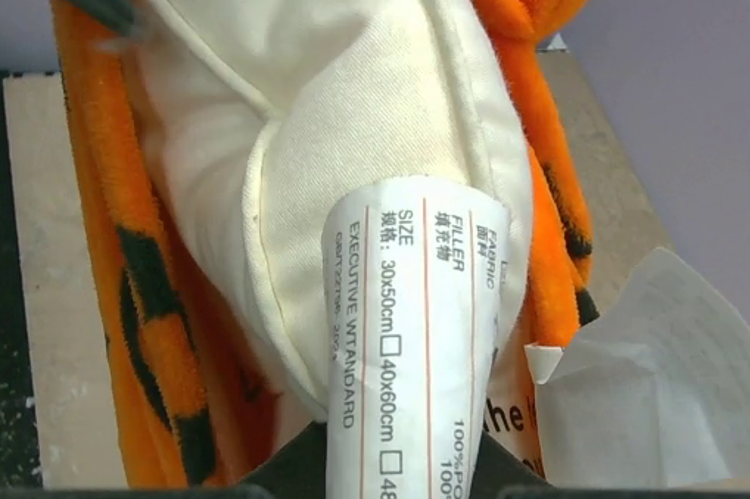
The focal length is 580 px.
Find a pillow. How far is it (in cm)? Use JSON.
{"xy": [335, 93], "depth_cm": 10.0}
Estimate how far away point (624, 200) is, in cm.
72.5
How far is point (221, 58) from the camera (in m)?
0.111
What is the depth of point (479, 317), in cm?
7.7
